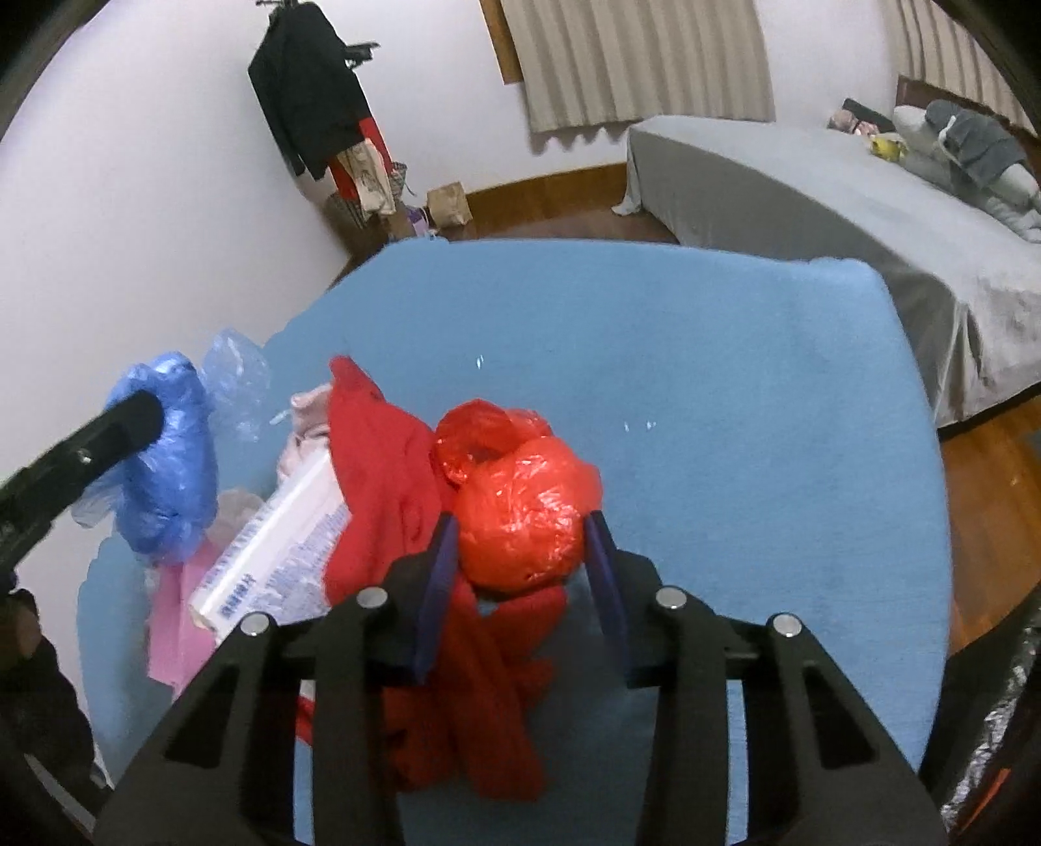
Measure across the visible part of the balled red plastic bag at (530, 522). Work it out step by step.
Real span ≈ 4.6 cm
Edge pixels: (522, 445), (537, 586)
Apparent span = √((537 − 522)² + (586 − 445)²) = 142 px
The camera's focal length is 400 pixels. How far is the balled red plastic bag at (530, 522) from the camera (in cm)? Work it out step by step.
Distance from the camera = focal length × real span ÷ apparent span = 400 × 4.6 ÷ 142 = 13.0 cm
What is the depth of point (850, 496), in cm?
12.7
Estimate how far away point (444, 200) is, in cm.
192.8
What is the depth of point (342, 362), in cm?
17.0
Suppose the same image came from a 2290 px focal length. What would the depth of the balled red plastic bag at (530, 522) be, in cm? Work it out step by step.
Distance from the camera = focal length × real span ÷ apparent span = 2290 × 4.6 ÷ 142 = 74.2 cm
